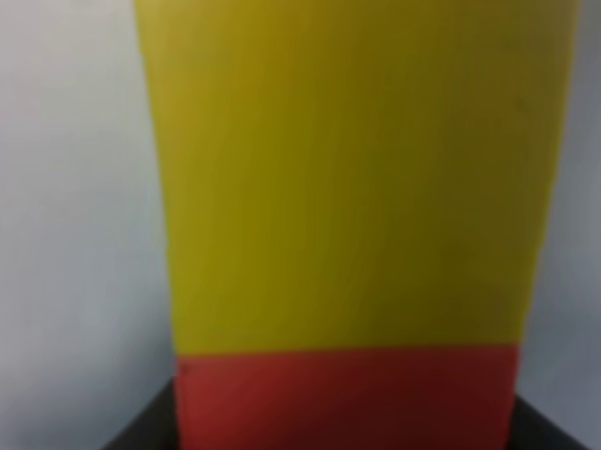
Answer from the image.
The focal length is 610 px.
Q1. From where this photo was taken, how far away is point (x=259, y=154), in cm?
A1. 7.4 cm

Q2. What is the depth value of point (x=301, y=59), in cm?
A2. 7.0 cm

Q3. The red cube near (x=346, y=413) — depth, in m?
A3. 0.089 m

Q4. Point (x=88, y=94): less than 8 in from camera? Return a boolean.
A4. true

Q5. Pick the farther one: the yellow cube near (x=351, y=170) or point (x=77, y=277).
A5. point (x=77, y=277)

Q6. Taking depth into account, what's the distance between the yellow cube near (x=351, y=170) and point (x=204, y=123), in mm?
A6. 18 mm

